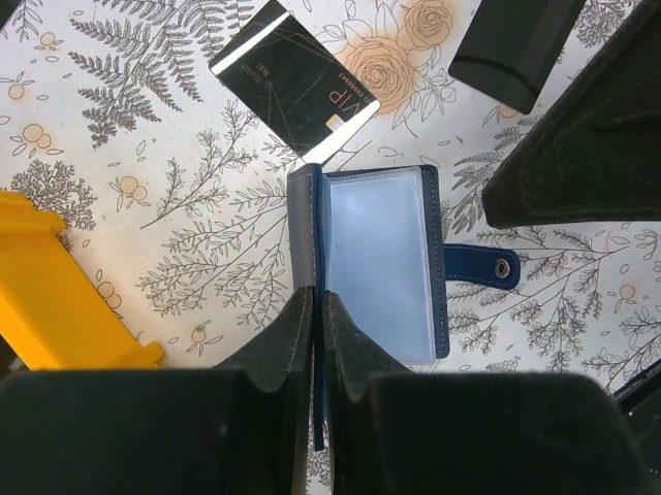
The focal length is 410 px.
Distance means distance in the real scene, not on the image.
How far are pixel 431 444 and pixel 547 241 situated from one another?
0.240 m

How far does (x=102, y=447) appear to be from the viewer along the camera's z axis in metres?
0.030

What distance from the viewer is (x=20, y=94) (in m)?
0.222

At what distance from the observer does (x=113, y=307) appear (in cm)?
22.9

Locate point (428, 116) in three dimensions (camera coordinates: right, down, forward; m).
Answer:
(0.060, -0.077, 0.229)

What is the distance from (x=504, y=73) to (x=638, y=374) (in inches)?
7.73

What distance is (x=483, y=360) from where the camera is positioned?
0.237 meters

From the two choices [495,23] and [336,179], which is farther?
[495,23]

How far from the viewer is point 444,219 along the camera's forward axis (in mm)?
232

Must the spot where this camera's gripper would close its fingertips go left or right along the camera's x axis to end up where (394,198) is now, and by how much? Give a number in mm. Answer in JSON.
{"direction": "right", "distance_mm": 37}

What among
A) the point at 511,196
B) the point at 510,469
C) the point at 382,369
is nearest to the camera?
the point at 510,469

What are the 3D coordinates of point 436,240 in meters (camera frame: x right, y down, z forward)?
(0.058, -0.005, 0.206)

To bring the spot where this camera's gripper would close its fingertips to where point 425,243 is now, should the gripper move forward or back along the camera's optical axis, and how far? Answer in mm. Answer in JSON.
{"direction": "forward", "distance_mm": 55}

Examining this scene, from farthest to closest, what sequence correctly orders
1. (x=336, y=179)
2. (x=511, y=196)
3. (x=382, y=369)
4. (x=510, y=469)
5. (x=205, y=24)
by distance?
(x=205, y=24)
(x=336, y=179)
(x=511, y=196)
(x=382, y=369)
(x=510, y=469)

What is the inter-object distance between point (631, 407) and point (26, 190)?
1.233ft

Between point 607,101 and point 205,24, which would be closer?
point 607,101

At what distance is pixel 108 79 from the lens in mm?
223

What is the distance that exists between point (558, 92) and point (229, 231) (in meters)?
0.205

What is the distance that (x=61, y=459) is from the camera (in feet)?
0.096

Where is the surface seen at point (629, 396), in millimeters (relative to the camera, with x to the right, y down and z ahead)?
(185, 88, 241)

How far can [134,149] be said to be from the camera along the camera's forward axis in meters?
0.225

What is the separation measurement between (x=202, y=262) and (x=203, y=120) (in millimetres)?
80

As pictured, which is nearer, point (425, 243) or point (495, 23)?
point (425, 243)

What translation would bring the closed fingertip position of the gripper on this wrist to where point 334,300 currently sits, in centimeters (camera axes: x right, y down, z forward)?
(0.5, -0.2, -2.2)

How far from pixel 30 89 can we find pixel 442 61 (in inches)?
9.09

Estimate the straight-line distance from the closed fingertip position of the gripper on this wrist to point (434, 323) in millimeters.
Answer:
86

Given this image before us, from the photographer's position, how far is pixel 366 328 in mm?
204
